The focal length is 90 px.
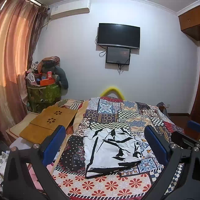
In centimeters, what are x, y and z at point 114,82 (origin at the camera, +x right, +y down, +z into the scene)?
(26.4, -32.4, 167.3)

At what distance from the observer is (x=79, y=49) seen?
1530 mm

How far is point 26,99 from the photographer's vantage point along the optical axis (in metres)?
1.319

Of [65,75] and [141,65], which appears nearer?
[141,65]

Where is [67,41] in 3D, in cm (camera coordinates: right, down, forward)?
(-64.9, -111.2, 148.9)

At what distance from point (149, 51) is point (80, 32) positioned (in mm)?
1337

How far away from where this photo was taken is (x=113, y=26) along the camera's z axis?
1258mm

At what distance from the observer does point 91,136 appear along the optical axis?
1.435ft

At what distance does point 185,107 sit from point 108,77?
2.144m

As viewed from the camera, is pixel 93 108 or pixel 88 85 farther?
pixel 88 85

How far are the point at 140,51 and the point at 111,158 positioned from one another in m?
1.707

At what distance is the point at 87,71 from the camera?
1.653 meters

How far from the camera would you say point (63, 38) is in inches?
57.76

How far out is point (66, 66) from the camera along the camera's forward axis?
164.8 cm

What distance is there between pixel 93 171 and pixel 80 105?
771 millimetres

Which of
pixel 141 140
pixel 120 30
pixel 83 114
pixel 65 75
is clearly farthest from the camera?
pixel 65 75

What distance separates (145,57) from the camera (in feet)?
4.764
